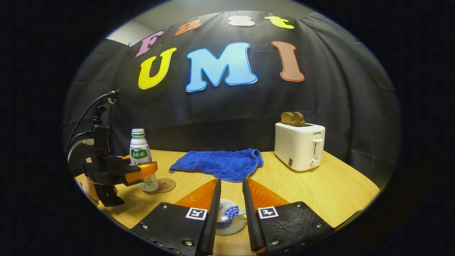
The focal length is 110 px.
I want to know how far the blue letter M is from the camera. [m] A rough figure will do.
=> Roughly 0.48 m.
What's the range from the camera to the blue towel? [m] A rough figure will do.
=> I'd say 0.39 m.
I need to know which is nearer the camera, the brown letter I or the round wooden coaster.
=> It looks like the round wooden coaster is nearer.
